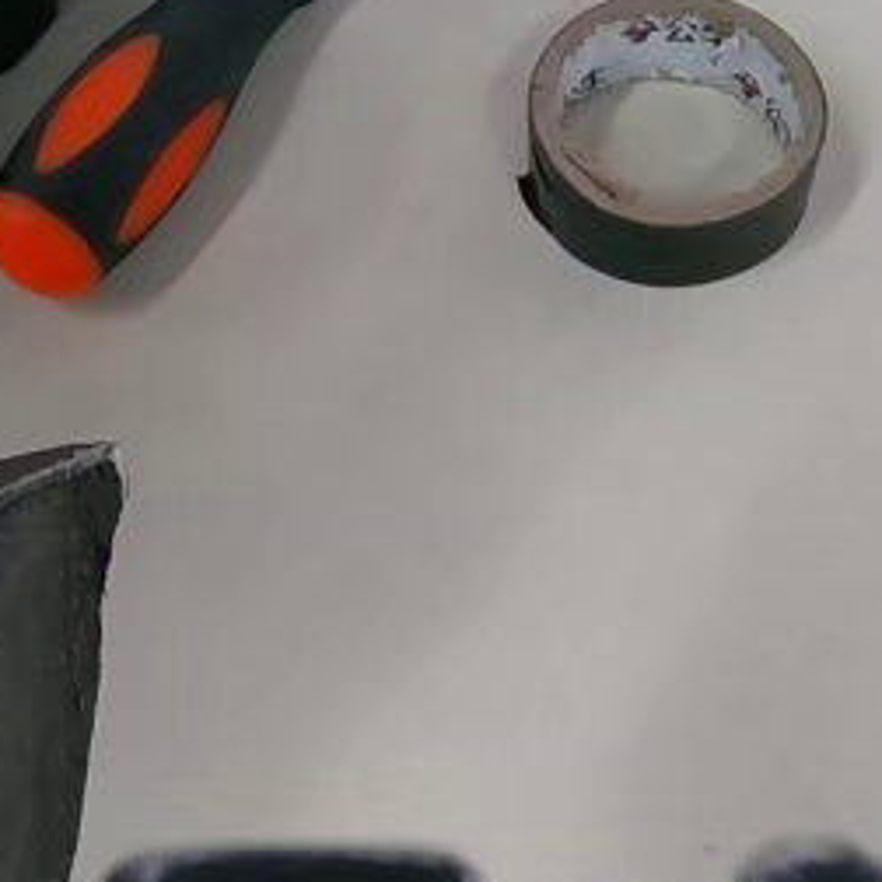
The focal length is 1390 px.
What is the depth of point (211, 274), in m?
0.27
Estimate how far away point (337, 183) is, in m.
0.28
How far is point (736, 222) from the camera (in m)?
0.25
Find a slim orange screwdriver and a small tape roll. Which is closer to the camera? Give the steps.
Slim orange screwdriver: pixel (117, 145), depth ≈ 24.9 cm
Small tape roll: pixel (663, 36), depth ≈ 27.8 cm
Depths: 24.9 < 27.8
Closer to the camera: slim orange screwdriver
